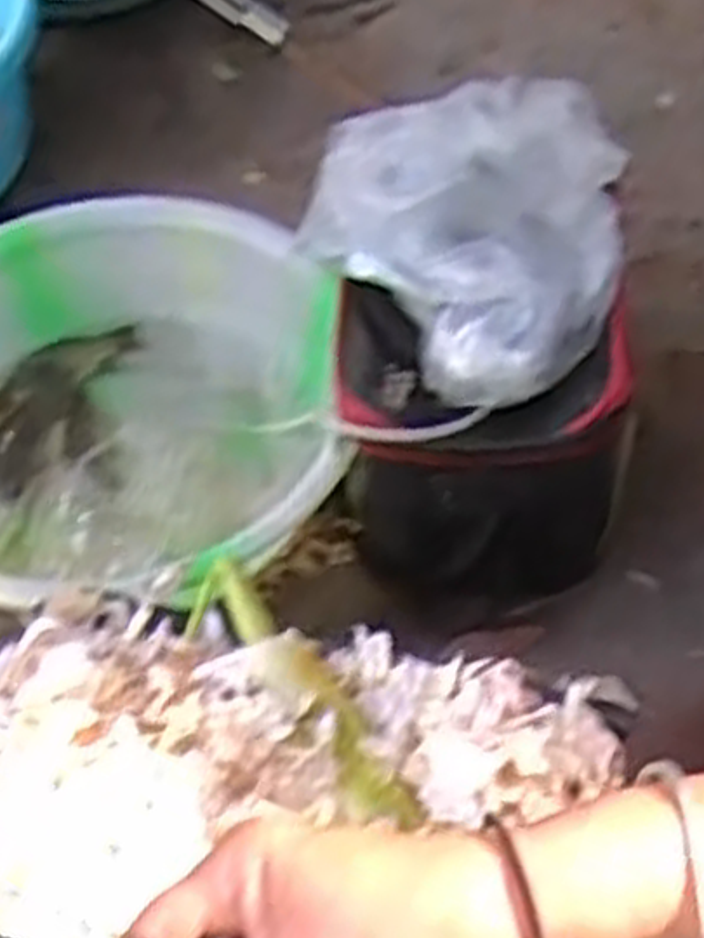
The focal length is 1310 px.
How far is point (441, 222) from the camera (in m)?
0.83
